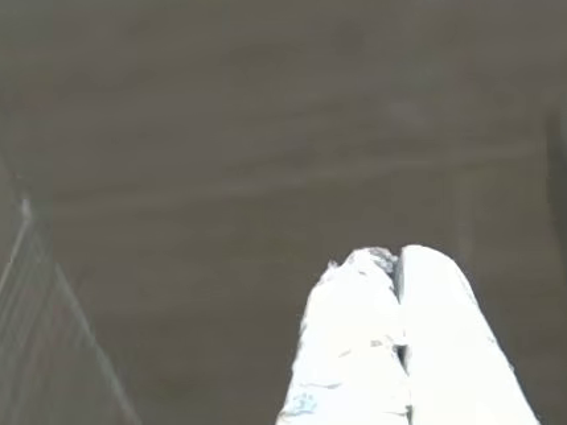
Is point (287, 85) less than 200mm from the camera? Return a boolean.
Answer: False
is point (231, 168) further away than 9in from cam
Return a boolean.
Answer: True
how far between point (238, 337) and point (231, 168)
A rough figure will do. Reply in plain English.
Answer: The distance separating point (238, 337) and point (231, 168) is roughly 12cm.
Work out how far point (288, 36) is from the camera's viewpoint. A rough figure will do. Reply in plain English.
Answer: Looking through the camera, point (288, 36) is about 40cm away.
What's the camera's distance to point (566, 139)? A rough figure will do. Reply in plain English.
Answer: In this image, the depth of point (566, 139) is roughly 23cm.
